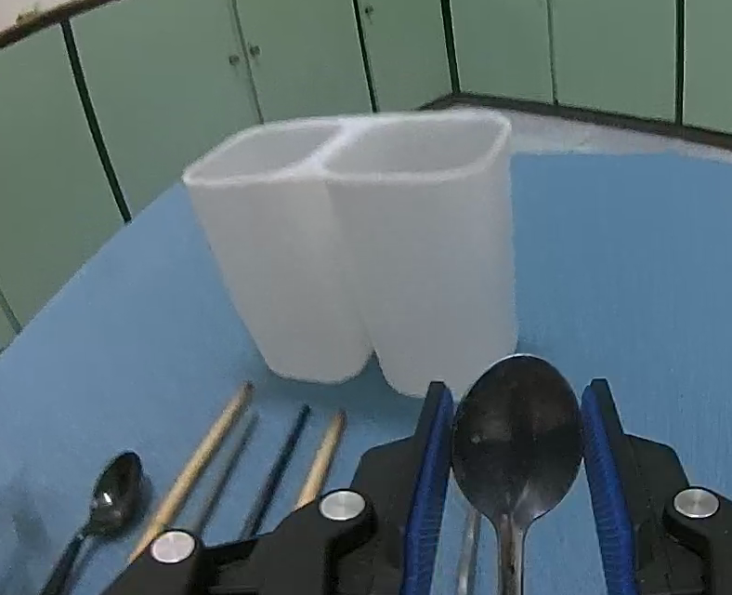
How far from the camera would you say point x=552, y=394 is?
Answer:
112 millimeters.
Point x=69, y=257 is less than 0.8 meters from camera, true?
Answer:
No.
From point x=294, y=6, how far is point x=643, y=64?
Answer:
1101 millimeters.
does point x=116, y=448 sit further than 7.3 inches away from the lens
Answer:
Yes.
